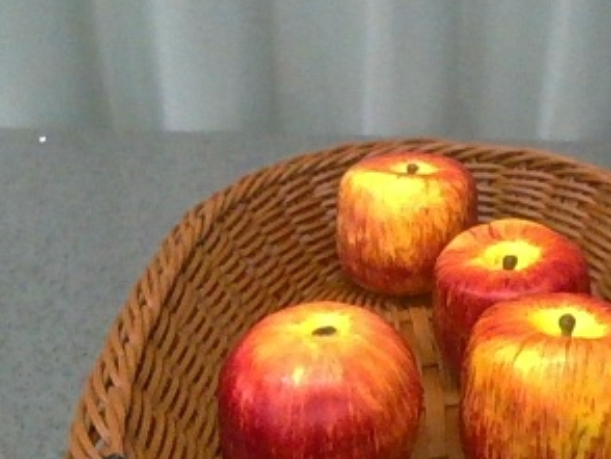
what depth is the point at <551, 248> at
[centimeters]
33.6 cm.
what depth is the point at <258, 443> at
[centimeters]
25.6 cm.
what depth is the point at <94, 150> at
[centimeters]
67.5 cm.
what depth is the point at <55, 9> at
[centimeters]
69.8 cm.
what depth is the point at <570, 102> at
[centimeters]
66.6 cm.
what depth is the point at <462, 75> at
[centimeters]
69.3 cm.
